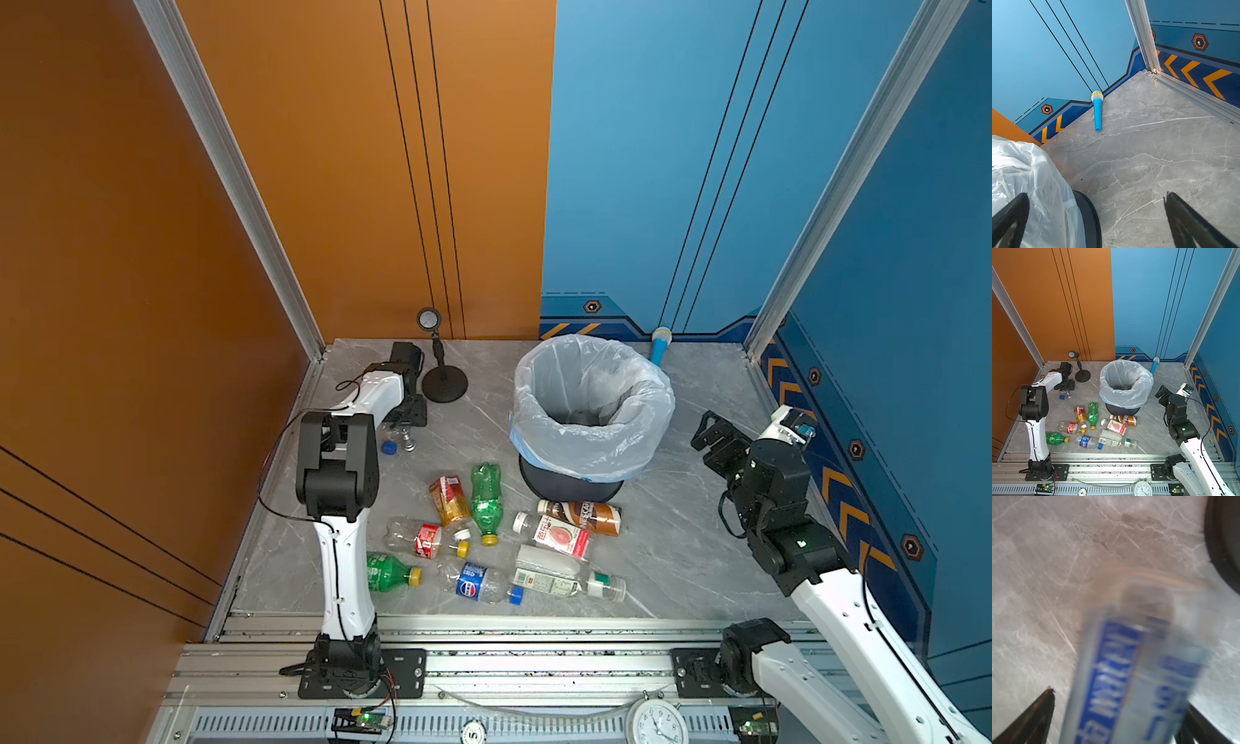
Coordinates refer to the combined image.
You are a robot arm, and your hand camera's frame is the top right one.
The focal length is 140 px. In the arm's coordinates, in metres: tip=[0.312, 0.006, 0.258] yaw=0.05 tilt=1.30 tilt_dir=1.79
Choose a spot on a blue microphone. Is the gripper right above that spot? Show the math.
Blue microphone: at (1098, 111)
Where the gripper would land: (1167, 241)
Error right in the image ≈ -0.120 m
Error up in the image ≈ 0.358 m
Image right, in the arm's axes = (cos(yaw), sin(yaw)) = (cos(0.05), sin(0.05)) = (0.999, 0.050)
Image up, in the arm's axes = (-sin(yaw), cos(yaw)) = (-0.050, 0.999)
Move = error right × image right + error up × image up = -0.120 × (0.999, 0.050) + 0.358 × (-0.050, 0.999) = (-0.138, 0.352) m
Goal = tip + move = (0.312, 0.006) + (-0.138, 0.352) = (0.174, 0.358) m
Length of the move = √((-0.138)² + 0.352²) = 0.378 m
Lined up (within 0.02 m)? 0.378 ≥ 0.02, so no
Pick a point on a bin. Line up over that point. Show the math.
Bin: at (999, 171)
Where the gripper would land: (1167, 241)
Error right in the image ≈ -0.116 m
Error up in the image ≈ 0.041 m
Image right, in the arm's axes = (cos(yaw), sin(yaw)) = (cos(0.05), sin(0.05)) = (0.999, 0.050)
Image up, in the arm's axes = (-sin(yaw), cos(yaw)) = (-0.050, 0.999)
Move = error right × image right + error up × image up = -0.116 × (0.999, 0.050) + 0.041 × (-0.050, 0.999) = (-0.118, 0.035) m
Goal = tip + move = (0.312, 0.006) + (-0.118, 0.035) = (0.194, 0.041) m
Length of the move = √((-0.118)² + 0.035²) = 0.123 m
Lined up to begin with (within 0.02 m)? 0.123 ≥ 0.02, so no
